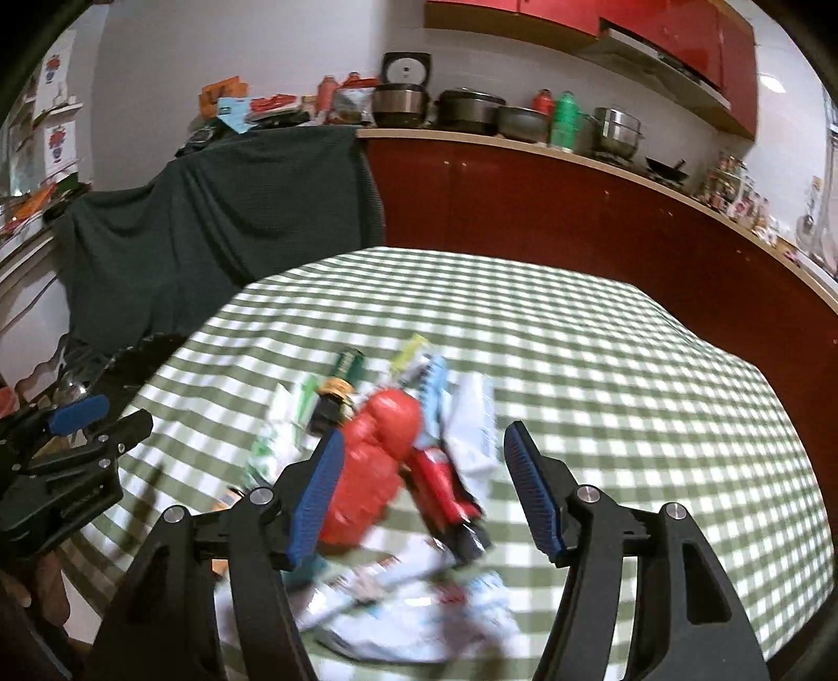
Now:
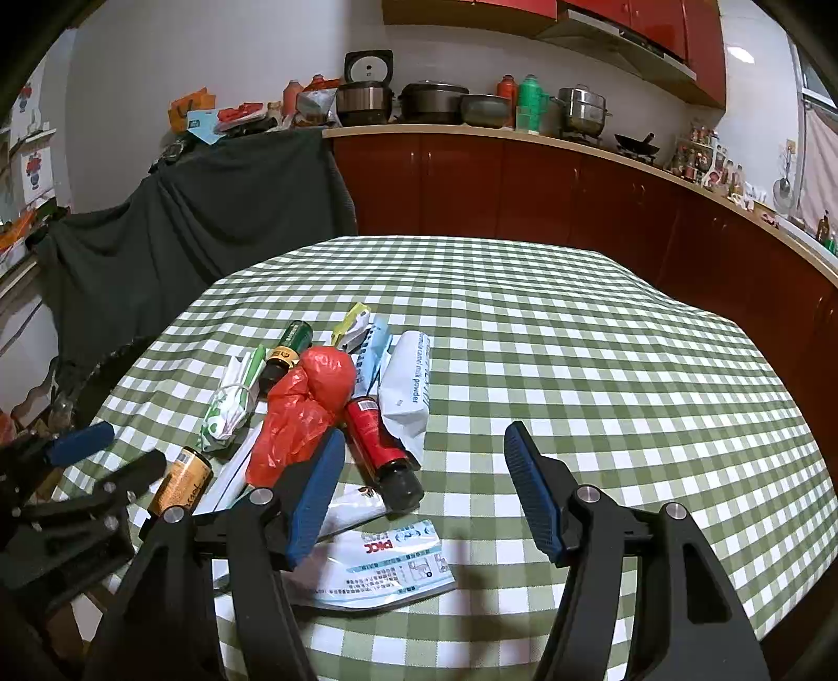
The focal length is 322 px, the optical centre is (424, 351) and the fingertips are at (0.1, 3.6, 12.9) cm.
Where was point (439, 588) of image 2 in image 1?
[505, 635]
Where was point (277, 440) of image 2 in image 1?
[348, 496]
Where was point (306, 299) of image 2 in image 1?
[352, 319]
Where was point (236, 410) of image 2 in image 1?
[289, 451]
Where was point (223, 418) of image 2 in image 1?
[275, 459]
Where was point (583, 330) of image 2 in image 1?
[628, 375]
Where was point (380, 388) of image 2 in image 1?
[447, 436]
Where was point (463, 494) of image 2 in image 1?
[524, 543]
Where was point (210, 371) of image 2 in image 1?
[249, 393]
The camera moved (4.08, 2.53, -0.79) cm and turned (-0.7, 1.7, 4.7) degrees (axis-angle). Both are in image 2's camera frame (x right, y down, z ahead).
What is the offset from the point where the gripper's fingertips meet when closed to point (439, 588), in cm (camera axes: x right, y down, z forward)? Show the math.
Same point in image 1: (505, 635)
Lens distortion: too large to triangulate
Depth by eye: about 11.8 cm
Right of the camera: about 0.7 cm
Down from the camera: about 10.8 cm
From the fingertips = (right, down, depth) - fingertips = (0.7, 10.8, 11.8) - (0.1, 3.6, 12.9) = (0.6, 7.2, -1.1) cm
Is that point where the fingertips would close? no
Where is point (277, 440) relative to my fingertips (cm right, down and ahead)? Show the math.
Same point in image 1: (348, 496)
Lens distortion: too large to triangulate
Depth by eye: about 15.1 cm
Right of the camera: about -7.6 cm
Down from the camera: about 4.6 cm
From the fingertips = (right, down, depth) - fingertips = (-7.6, 4.6, 15.1) - (0.1, 3.6, 12.9) = (-7.7, 1.0, 2.2) cm
Is that point where the fingertips would close? no
